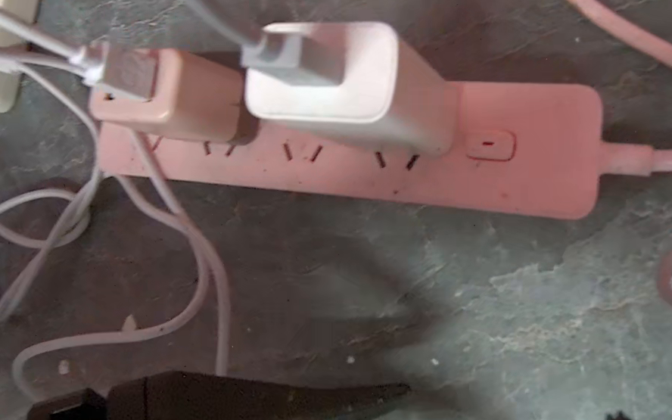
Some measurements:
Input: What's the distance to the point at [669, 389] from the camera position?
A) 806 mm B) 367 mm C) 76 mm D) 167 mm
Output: D
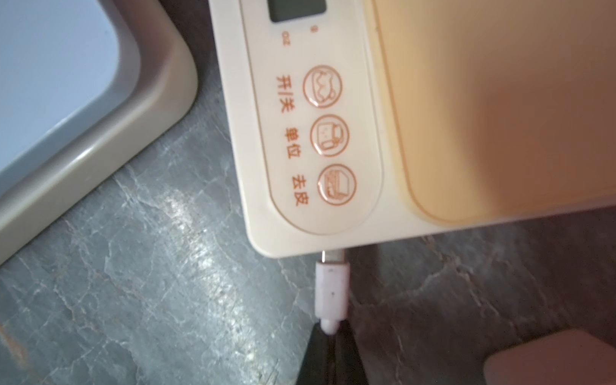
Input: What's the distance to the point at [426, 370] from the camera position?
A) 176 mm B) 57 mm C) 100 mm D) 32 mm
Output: C
